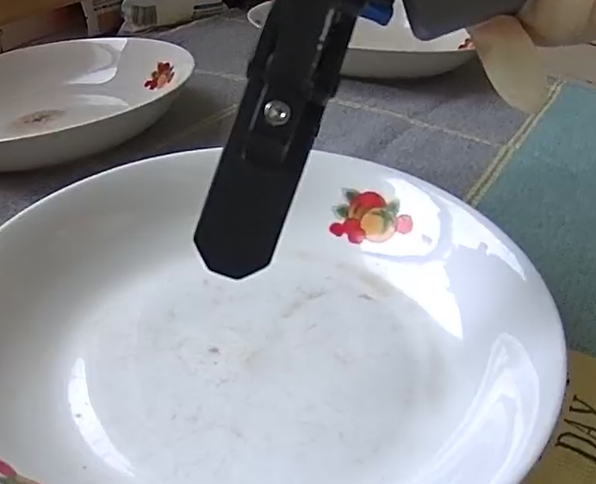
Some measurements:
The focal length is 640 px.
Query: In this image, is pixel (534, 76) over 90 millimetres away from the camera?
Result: Yes
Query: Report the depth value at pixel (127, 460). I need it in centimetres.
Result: 15.1 centimetres
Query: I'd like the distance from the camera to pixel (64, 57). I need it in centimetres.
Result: 41.5 centimetres
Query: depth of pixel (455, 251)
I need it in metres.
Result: 0.204 metres
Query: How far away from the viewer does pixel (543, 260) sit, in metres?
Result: 0.260 metres
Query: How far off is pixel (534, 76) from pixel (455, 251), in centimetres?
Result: 6.3 centimetres
